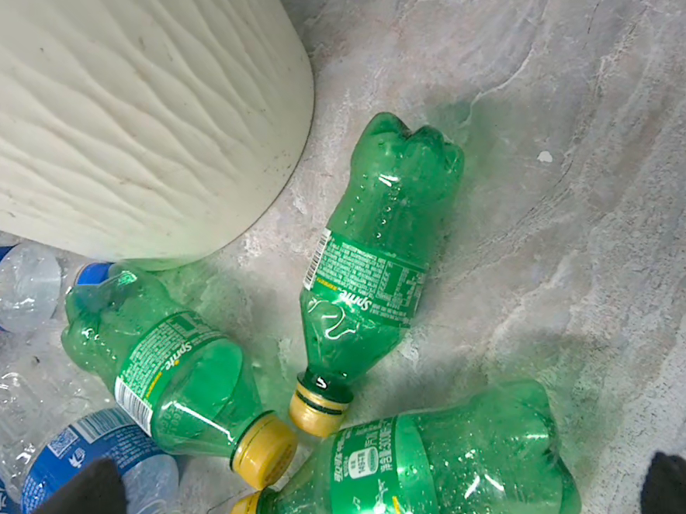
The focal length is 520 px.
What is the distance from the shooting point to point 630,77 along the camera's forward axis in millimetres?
298

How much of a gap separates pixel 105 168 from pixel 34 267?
0.15 meters

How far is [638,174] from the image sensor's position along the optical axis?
0.926 feet

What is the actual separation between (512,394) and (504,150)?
145mm

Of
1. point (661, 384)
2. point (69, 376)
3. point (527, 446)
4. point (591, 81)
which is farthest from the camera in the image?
point (69, 376)

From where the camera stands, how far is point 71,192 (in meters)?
0.26

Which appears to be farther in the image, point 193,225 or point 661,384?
point 193,225

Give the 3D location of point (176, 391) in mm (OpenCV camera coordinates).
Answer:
(-82, 61, 282)

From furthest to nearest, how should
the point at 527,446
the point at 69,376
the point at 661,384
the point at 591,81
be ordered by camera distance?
the point at 69,376
the point at 591,81
the point at 661,384
the point at 527,446

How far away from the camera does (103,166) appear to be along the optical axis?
0.26m

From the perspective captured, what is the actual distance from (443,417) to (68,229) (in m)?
0.22

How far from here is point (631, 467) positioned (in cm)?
25.1

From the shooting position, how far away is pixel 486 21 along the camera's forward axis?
345 millimetres

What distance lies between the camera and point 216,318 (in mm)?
357

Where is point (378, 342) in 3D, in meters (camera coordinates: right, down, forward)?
(0.020, 0.039, 0.274)

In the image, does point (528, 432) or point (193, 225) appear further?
point (193, 225)

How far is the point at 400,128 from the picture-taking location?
0.27 m

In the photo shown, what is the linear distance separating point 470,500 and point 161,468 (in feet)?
0.56

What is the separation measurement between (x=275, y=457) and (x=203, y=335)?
72 mm

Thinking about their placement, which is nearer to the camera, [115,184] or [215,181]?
[115,184]

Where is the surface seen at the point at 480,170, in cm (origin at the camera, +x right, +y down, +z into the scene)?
(8.7, -5.1, 31.7)

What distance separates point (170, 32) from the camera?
233mm

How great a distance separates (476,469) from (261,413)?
0.11m
